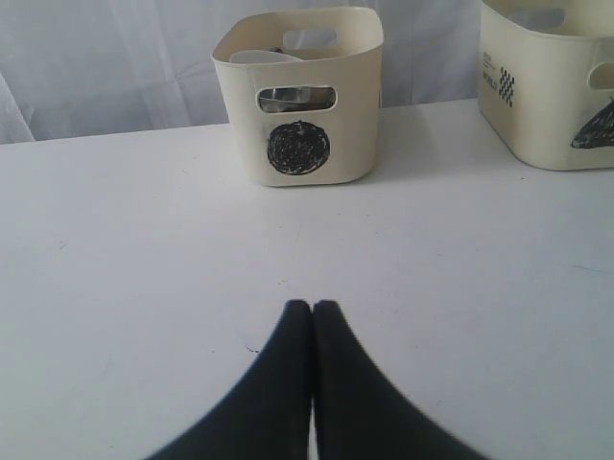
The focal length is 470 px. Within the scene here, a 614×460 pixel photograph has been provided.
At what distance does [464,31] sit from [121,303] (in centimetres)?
61.9

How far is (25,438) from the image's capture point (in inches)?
11.49

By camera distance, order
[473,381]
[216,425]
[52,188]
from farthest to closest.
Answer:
1. [52,188]
2. [473,381]
3. [216,425]

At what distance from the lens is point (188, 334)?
13.93 inches

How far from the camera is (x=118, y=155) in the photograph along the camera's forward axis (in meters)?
0.656

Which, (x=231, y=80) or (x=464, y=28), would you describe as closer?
(x=231, y=80)

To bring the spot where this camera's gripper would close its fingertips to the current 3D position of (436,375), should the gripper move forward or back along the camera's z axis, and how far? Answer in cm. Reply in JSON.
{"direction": "forward", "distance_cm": 18.4}

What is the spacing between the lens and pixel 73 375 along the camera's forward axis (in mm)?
332

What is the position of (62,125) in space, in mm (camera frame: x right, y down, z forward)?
(-401, -139, 789)

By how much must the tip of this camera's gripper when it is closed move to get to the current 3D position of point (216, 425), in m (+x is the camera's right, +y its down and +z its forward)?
(-0.014, -0.002, -0.053)

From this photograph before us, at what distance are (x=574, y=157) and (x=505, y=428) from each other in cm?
31.9

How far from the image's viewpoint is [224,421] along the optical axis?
68 mm

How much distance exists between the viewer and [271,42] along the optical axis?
2.134ft

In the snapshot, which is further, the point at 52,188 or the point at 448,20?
the point at 448,20

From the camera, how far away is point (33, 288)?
421 mm

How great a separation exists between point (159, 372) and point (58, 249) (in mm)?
217

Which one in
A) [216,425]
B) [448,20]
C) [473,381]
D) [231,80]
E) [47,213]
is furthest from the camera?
[448,20]

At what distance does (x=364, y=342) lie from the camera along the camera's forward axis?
1.085ft

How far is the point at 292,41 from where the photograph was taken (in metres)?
0.671

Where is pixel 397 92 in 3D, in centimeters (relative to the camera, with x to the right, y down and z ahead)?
(15.0, -18.9, 76.7)

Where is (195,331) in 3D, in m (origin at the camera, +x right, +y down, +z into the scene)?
(-0.083, 0.092, 0.356)

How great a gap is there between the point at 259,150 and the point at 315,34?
25.3 cm

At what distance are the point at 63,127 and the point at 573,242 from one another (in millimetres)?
756

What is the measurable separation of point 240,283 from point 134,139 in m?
0.396

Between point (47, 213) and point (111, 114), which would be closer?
point (47, 213)

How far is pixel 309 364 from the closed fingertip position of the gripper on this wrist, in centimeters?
3.0

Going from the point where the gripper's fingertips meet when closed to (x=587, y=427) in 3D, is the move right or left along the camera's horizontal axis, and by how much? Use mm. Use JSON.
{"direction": "right", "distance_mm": 155}
